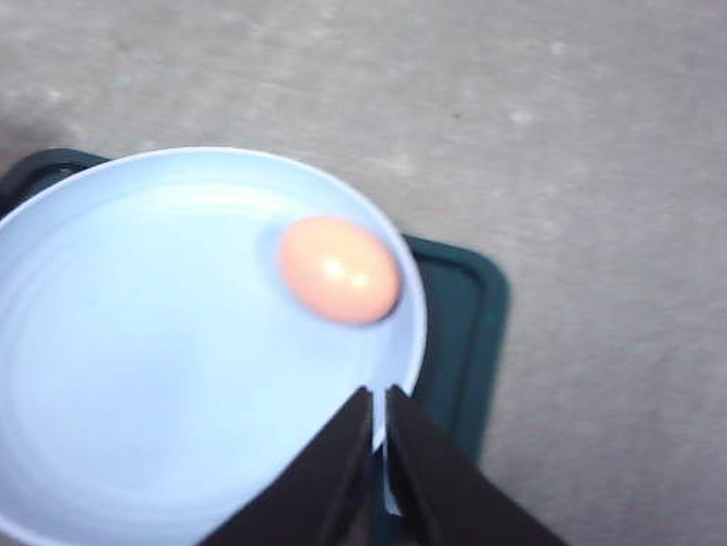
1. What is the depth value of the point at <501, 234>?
343 mm.
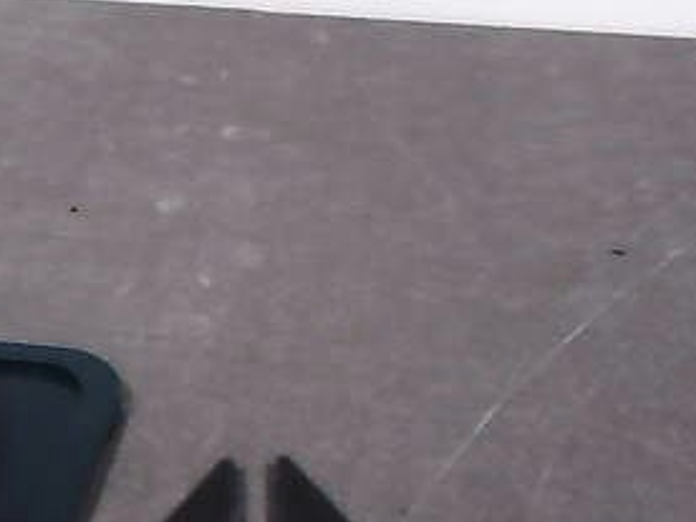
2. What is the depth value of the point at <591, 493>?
346 mm.
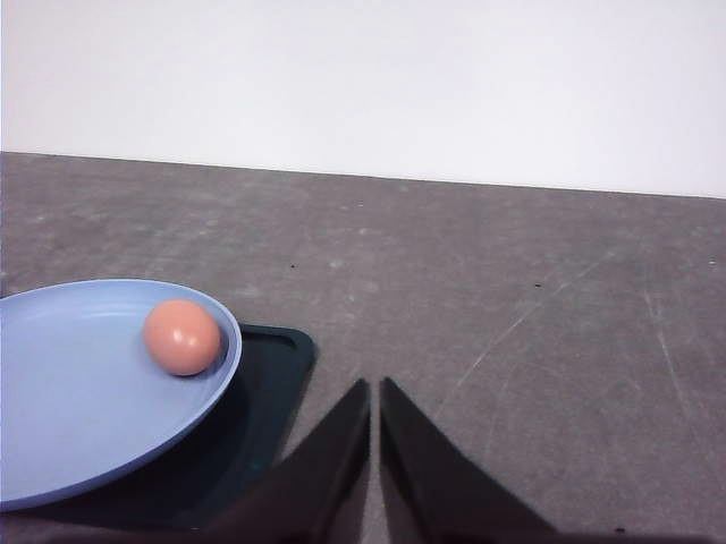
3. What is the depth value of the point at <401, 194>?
668 mm.
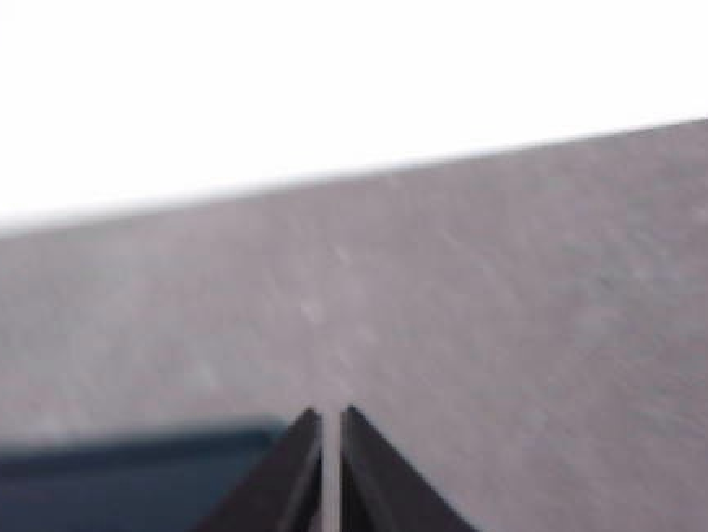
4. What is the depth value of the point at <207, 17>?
677 mm.
